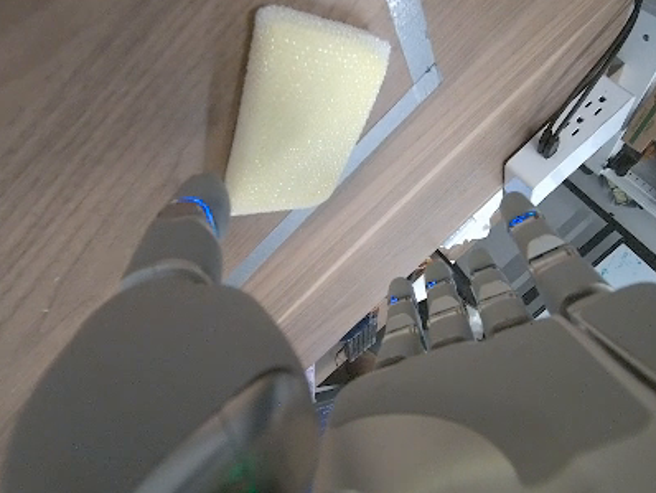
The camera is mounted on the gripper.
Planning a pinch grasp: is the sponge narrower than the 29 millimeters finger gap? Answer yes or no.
no

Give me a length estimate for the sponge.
98 millimeters

